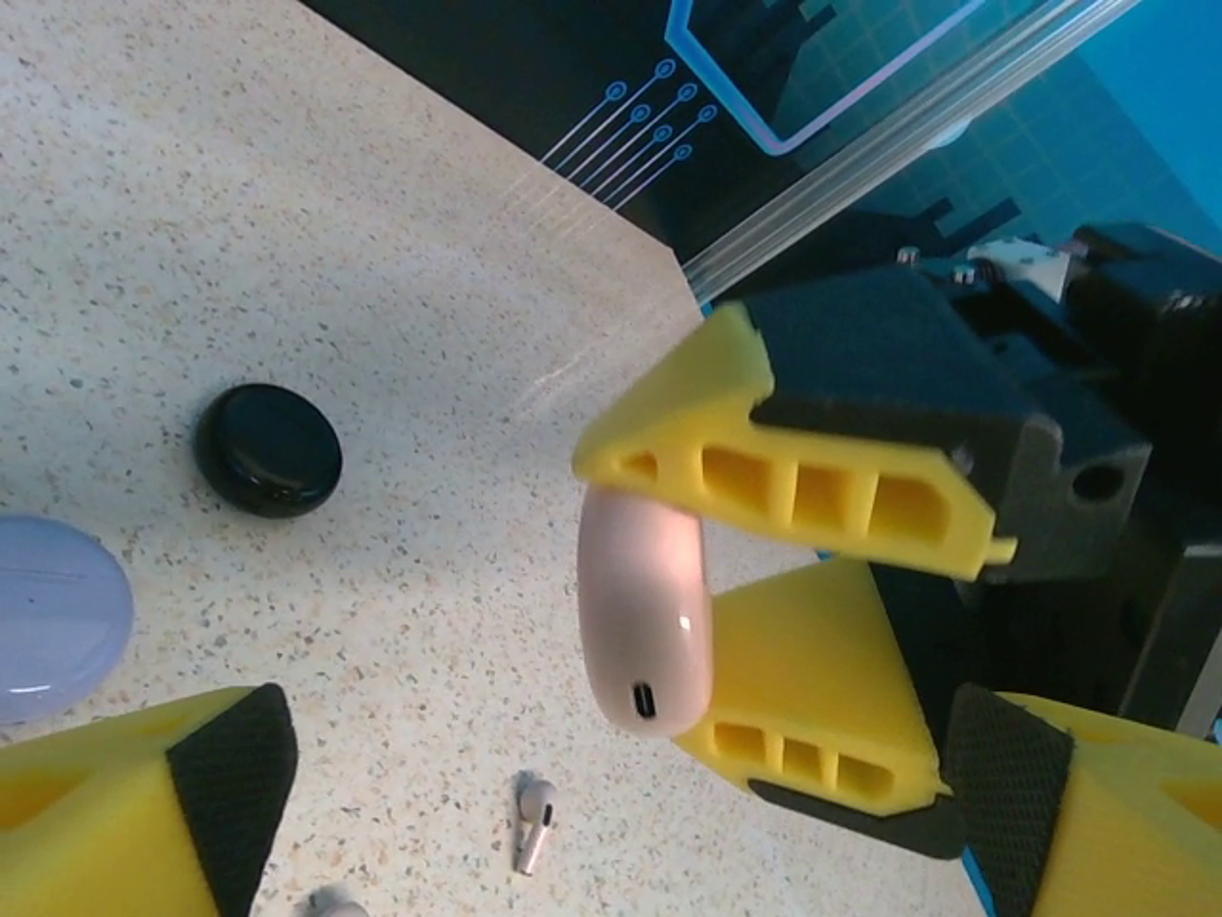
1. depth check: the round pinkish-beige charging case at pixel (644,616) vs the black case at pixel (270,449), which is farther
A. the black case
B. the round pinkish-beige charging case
A
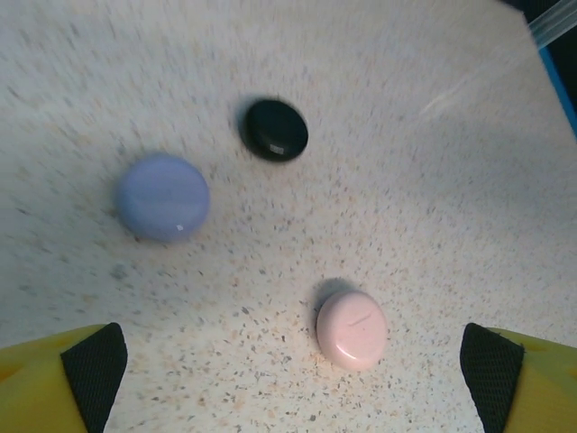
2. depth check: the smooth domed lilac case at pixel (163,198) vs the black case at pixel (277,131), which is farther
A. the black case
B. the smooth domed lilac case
A
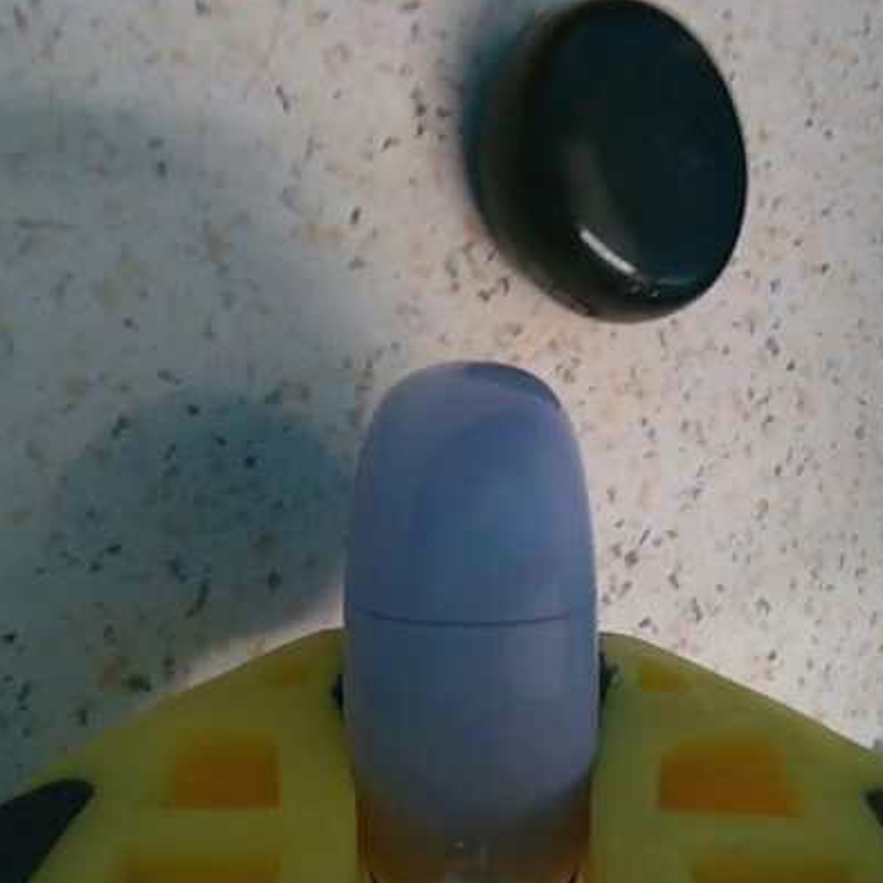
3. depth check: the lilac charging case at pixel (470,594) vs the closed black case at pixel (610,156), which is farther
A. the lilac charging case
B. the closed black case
B
